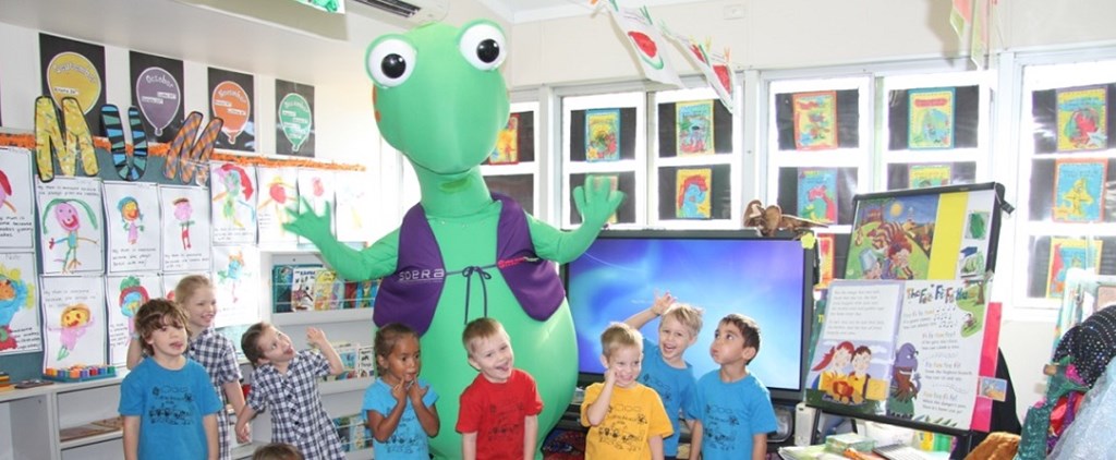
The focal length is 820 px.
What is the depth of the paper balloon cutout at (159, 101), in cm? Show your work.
Edge pixels: (157, 66), (157, 136)
Actual span ≈ 28.1 cm
Span in pixels = 136 − 66 = 70 px
Distance from the camera = focal length × actual span ÷ span in pixels = 820 × 28.1 ÷ 70 = 329.2 cm
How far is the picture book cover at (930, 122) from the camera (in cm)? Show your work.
Edge pixels: (930, 88), (930, 149)
Actual span ≈ 27.8 cm
Span in pixels = 149 − 88 = 61 px
Distance from the camera = focal length × actual span ÷ span in pixels = 820 × 27.8 ÷ 61 = 373.7 cm
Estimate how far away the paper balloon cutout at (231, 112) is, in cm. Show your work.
Edge pixels: (232, 80), (232, 144)
Actual span ≈ 27.9 cm
Span in pixels = 144 − 80 = 64 px
Distance from the camera = focal length × actual span ÷ span in pixels = 820 × 27.9 ÷ 64 = 357.5 cm
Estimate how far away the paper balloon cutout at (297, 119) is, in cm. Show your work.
Edge pixels: (294, 92), (296, 152)
Actual span ≈ 28.9 cm
Span in pixels = √((296 − 294)² + (152 − 92)²) = 60 px
Distance from the camera = focal length × actual span ÷ span in pixels = 820 × 28.9 ÷ 60 = 395.0 cm
